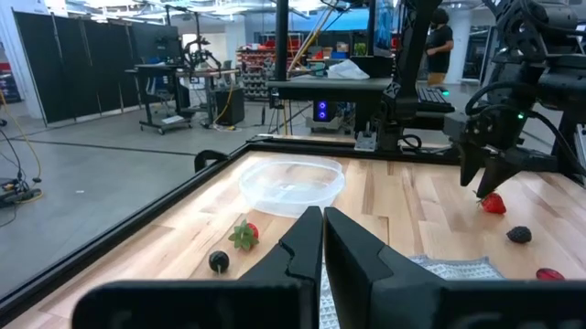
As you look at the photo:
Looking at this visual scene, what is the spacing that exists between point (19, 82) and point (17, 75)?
89 millimetres

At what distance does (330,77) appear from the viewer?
1.191 m

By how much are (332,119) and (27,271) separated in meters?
2.903

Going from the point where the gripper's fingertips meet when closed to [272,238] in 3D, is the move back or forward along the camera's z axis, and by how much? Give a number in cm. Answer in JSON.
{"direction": "forward", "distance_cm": 31.2}

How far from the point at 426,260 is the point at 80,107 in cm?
500.7

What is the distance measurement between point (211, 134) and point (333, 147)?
315.9 centimetres

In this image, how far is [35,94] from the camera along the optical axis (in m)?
3.688

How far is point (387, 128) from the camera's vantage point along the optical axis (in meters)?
0.715

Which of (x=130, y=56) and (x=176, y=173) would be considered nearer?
(x=176, y=173)

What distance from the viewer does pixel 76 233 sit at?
1.764 m

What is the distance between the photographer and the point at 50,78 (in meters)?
3.753

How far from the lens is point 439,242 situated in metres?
0.409

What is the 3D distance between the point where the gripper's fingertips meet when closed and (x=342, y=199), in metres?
0.432

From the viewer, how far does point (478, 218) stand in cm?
47.0

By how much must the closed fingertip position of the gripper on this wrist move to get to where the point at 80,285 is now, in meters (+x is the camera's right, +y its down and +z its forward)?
(-0.259, 0.118, 0.228)

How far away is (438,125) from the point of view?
92.8 cm

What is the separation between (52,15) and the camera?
3.659 meters

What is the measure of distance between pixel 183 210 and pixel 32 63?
4502 millimetres

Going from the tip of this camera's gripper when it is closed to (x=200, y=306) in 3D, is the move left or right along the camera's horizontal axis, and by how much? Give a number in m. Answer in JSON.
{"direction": "left", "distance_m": 0.022}

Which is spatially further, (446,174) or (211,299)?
(446,174)

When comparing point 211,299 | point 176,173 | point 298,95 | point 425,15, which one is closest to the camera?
point 211,299

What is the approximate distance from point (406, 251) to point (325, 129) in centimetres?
320.3

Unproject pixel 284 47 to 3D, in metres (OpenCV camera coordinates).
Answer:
(-0.042, -0.442, 1.087)

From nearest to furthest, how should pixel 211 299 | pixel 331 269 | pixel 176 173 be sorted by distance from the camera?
pixel 211 299
pixel 331 269
pixel 176 173

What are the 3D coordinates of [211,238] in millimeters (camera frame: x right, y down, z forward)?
(-121, 102, 423)

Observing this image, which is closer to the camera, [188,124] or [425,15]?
[425,15]

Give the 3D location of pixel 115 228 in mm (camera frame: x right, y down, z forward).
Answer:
(-257, 88, 421)
